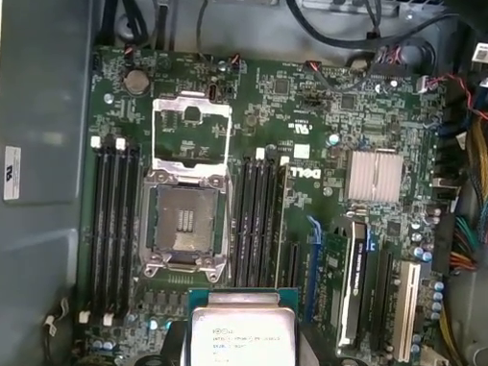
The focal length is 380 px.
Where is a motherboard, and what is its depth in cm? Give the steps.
Location: (235, 174)
Edges: (83, 205), (449, 225)
Size in pixels = √((449 - 83)² + (225 - 205)²) = 367 px
Real size ≈ 31.1 cm
Depth = focal length · real size / size in pixels = 380 · 31.1 / 367 = 32.2 cm
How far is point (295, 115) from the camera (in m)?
0.325
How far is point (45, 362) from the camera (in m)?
0.291
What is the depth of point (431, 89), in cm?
32.4
